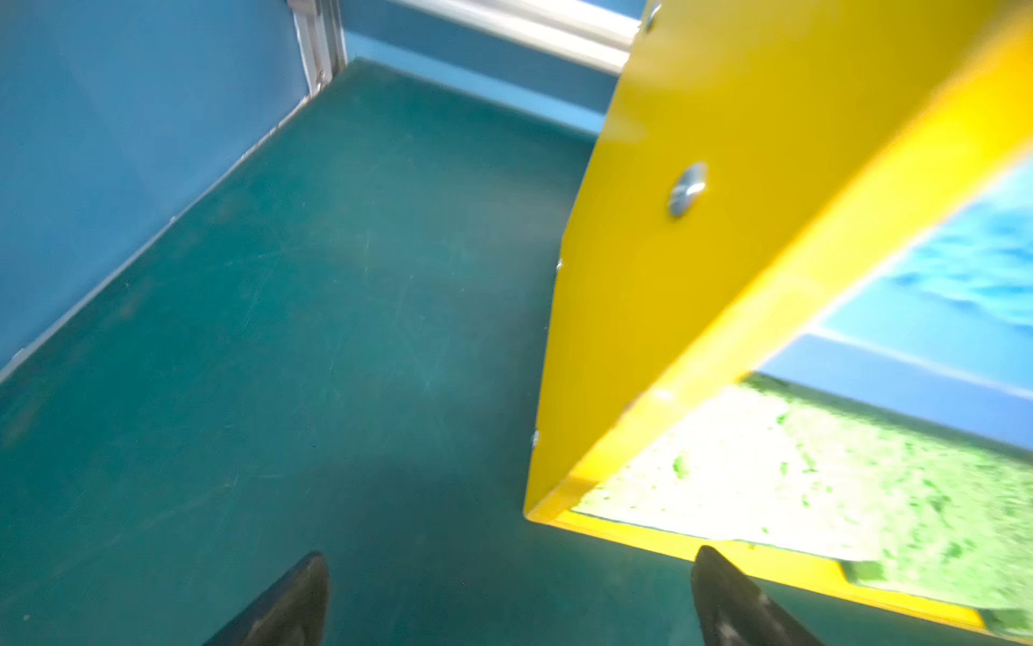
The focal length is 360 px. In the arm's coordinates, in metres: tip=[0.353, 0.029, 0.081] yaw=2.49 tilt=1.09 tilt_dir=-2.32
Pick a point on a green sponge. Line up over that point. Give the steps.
Green sponge: at (810, 492)
Where the gripper would land: (473, 592)
Offset right in the picture ≈ 0.152 m
Offset up in the picture ≈ 0.034 m
Picture right, in the arm's axes = (cos(yaw), sin(yaw)) = (cos(2.49), sin(2.49)) = (-0.795, 0.606)
Picture up, in the arm's axes = (-sin(yaw), cos(yaw)) = (-0.606, -0.795)
Move = offset right · picture right + offset up · picture up = 0.152 · (-0.795, 0.606) + 0.034 · (-0.606, -0.795) = (-0.141, 0.065) m
Target = tip + move = (0.353, 0.029) + (-0.141, 0.065) = (0.212, 0.094) m
Distance to move = √((-0.141)² + 0.065²) = 0.155 m
Already lined up (within 0.02 m)? 0.155 ≥ 0.02, so no
